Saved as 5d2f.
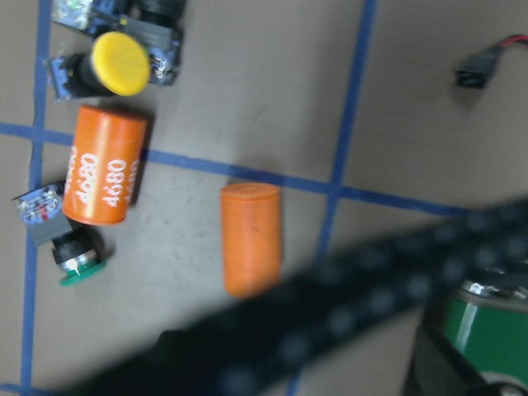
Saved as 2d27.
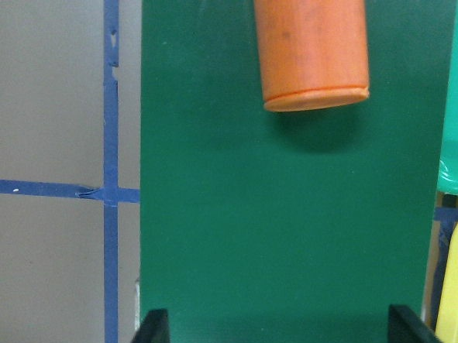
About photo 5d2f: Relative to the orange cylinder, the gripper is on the right.
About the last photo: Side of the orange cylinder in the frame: right.
